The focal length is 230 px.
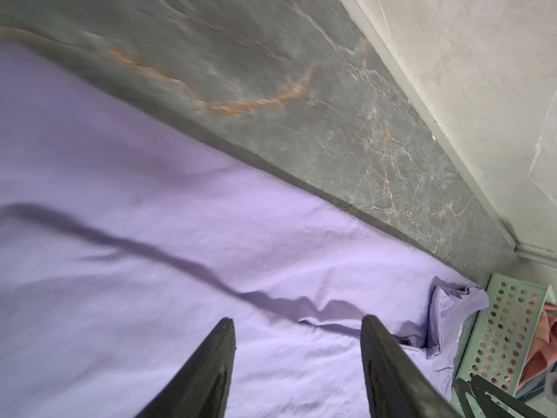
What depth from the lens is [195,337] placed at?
0.16 m

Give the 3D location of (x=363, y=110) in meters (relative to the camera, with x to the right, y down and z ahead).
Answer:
(0.074, -0.079, 0.191)

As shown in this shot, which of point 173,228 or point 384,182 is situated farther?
point 384,182

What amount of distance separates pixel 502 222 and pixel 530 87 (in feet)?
1.45

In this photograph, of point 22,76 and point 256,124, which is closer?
point 22,76

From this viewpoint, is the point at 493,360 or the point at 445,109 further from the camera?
the point at 493,360

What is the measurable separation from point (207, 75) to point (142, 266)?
105 mm

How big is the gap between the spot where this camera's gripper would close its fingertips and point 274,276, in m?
0.09

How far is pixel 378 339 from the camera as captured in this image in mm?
76

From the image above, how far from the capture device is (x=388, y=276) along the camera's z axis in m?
0.26

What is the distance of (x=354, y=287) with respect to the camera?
9.05 inches

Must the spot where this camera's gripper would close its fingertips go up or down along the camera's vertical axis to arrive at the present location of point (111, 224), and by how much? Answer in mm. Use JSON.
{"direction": "up", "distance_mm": 40}

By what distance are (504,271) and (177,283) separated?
69.0cm

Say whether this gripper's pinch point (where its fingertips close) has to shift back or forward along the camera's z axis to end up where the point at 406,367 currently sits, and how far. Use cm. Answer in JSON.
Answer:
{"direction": "back", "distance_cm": 3.1}

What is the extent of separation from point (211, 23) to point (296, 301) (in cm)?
18.6

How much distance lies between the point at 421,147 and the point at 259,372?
259 millimetres

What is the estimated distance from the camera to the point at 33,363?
0.406 ft

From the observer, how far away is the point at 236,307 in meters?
0.17

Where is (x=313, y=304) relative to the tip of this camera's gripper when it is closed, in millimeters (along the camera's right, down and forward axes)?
(23, 31, 111)

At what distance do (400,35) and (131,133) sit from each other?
226 mm

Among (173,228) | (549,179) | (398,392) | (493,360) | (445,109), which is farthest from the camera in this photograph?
(493,360)

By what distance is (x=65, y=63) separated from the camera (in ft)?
0.35

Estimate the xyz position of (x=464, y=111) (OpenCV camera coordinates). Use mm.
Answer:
(212, -103, 242)

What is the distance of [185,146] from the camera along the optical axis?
0.439 ft

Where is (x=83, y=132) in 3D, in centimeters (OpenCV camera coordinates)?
(-8.8, -3.2, 11.3)

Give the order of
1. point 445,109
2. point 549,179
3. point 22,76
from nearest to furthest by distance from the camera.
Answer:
point 22,76
point 445,109
point 549,179

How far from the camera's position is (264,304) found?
0.595 ft
